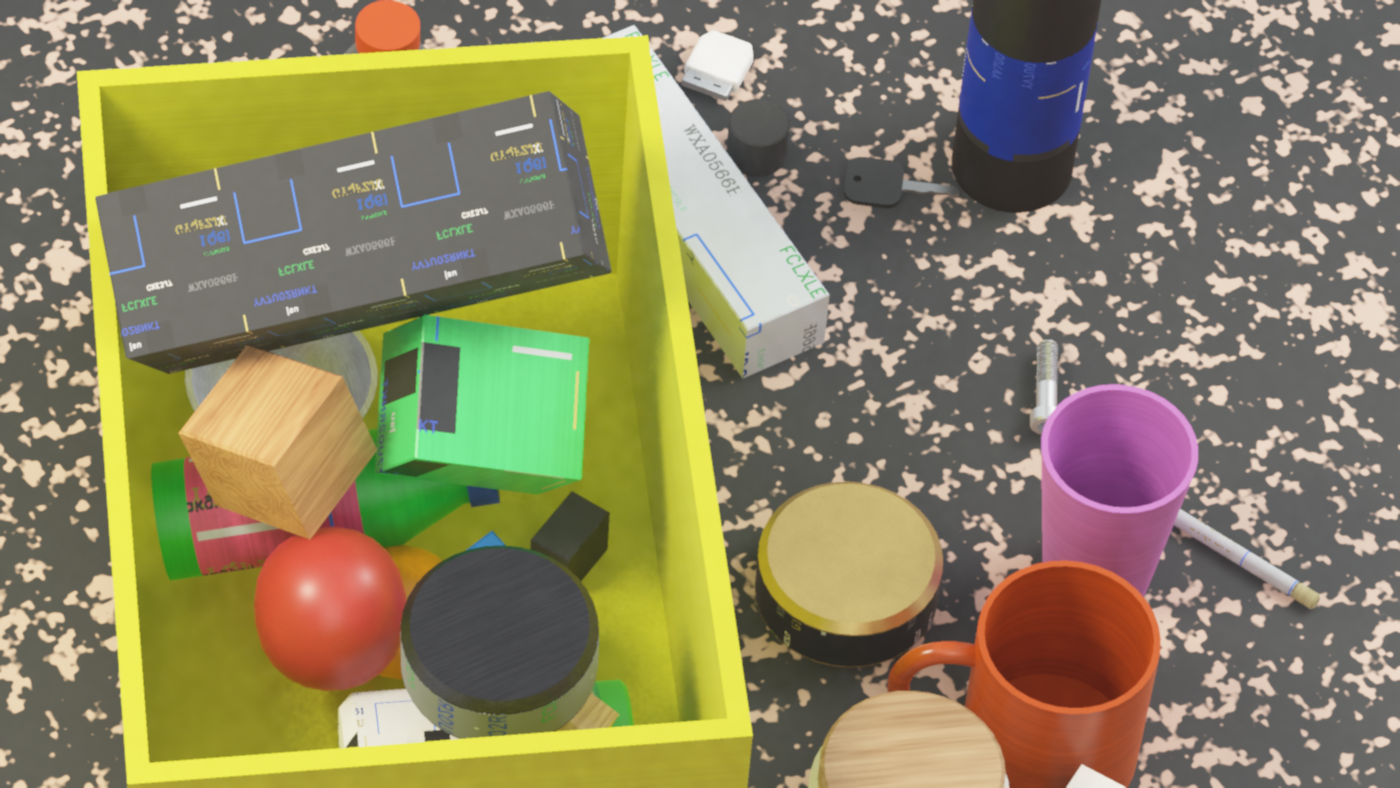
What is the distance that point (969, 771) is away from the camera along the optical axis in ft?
7.689

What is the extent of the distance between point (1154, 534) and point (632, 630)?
244 millimetres

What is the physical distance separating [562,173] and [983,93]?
0.320 metres

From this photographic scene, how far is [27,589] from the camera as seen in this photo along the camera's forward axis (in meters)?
2.513

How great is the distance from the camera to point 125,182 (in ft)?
8.298

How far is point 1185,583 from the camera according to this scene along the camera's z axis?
254.5 centimetres

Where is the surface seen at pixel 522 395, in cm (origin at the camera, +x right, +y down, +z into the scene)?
(-7.8, 0.1, 241.8)

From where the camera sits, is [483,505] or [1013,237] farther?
[1013,237]

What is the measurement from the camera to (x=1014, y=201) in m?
2.662

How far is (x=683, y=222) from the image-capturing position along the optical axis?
8.550 feet

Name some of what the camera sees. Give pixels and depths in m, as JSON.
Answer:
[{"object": "block", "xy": [278, 441], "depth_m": 2.368}, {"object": "cup", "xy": [1114, 479], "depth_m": 2.528}]

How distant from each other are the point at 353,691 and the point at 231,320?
0.671ft

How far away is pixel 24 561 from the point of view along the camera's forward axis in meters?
2.522

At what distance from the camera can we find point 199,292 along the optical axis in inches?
93.68

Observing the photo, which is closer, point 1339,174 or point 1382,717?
point 1382,717

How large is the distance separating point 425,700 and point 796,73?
19.84 inches

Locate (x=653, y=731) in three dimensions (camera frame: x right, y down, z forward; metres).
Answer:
(-0.019, 0.141, 2.282)

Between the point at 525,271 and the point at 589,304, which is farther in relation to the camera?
the point at 589,304
